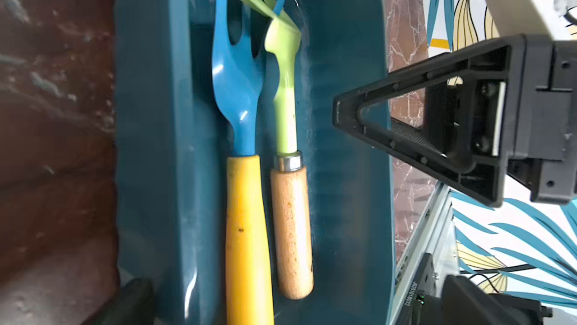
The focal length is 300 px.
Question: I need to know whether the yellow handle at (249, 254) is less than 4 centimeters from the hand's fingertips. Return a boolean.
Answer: false

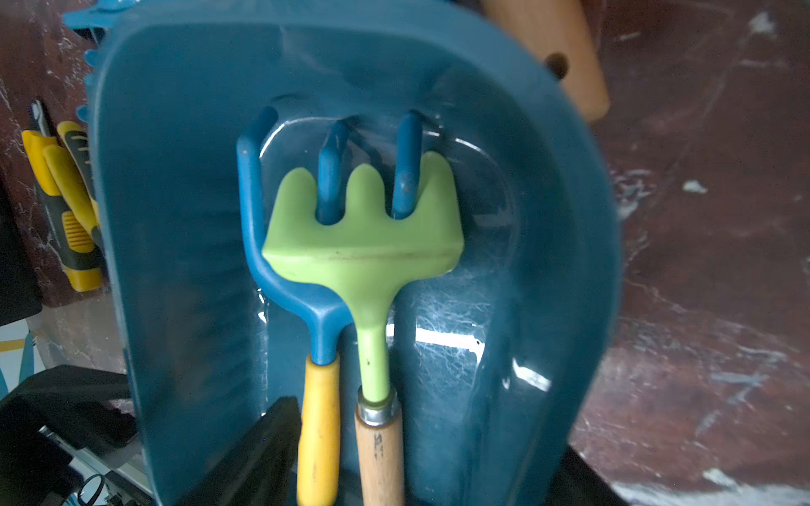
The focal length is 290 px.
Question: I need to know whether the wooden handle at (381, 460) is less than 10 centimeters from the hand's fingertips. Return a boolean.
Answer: true

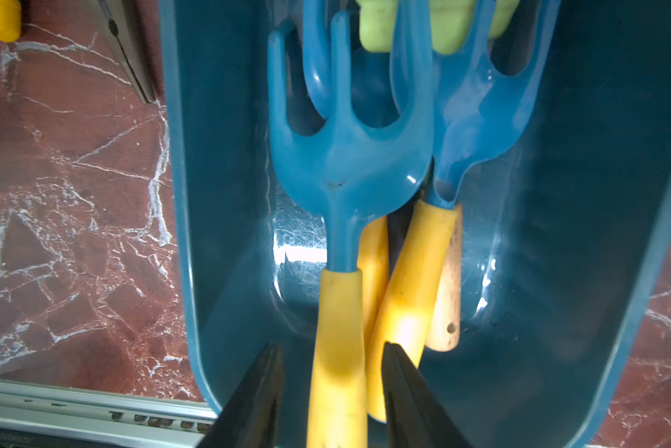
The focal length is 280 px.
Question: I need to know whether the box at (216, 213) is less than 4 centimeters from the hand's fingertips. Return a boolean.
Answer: false

